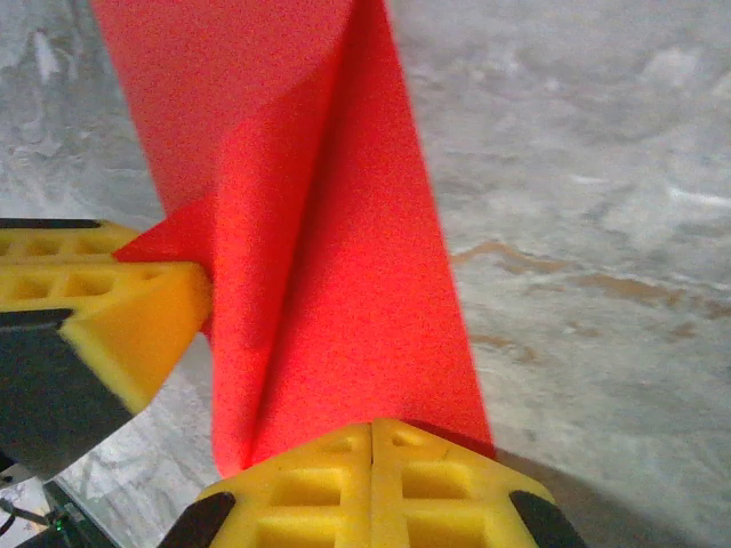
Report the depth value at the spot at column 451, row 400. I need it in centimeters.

8.7 cm

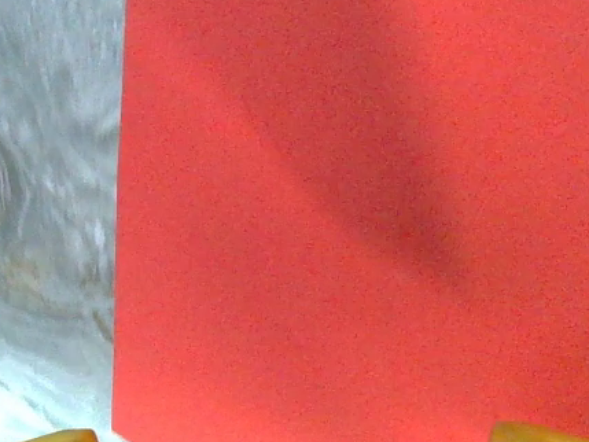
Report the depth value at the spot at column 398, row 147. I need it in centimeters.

11.3 cm

